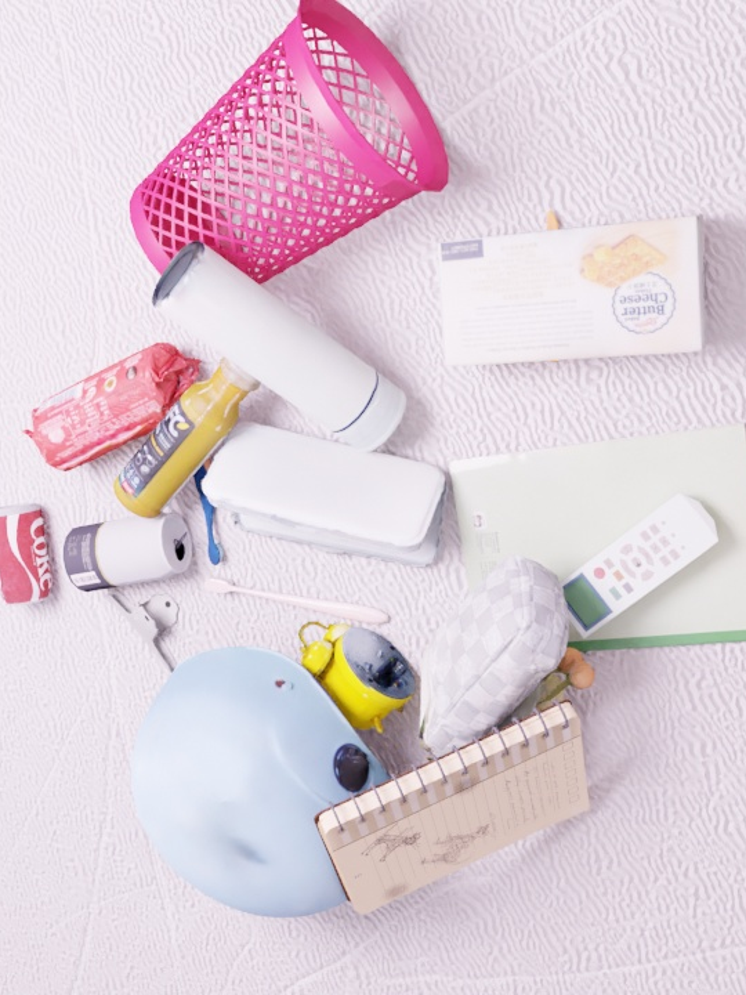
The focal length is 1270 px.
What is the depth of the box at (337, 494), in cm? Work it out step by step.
Edges: (205, 467), (439, 522)
Actual span ≈ 21.7 cm
Span in the image = sqrt((439 - 205)^2 + (522 - 467)^2) = 240 px
Depth = focal length * actual span / span in the image = 1270 * 21.7 / 240 = 114.8 cm
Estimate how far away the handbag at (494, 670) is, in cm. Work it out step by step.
Edges: (562, 588), (419, 732)
Actual span ≈ 16.8 cm
Span in the image = sqrt((562 - 419)^2 + (732 - 588)^2) = 203 px
Depth = focal length * actual span / span in the image = 1270 * 16.8 / 203 = 105.1 cm
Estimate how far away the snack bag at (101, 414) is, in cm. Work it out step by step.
Edges: (37, 446), (200, 362)
Actual span ≈ 17.1 cm
Span in the image = sqrt((200 - 37)^2 + (446 - 362)^2) = 183 px
Depth = focal length * actual span / span in the image = 1270 * 17.1 / 183 = 118.7 cm
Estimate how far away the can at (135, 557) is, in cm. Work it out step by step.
Edges: (63, 561), (192, 542)
Actual span ≈ 12.4 cm
Span in the image = sqrt((192 - 63)^2 + (561 - 542)^2) = 130 px
Depth = focal length * actual span / span in the image = 1270 * 12.4 / 130 = 121.1 cm
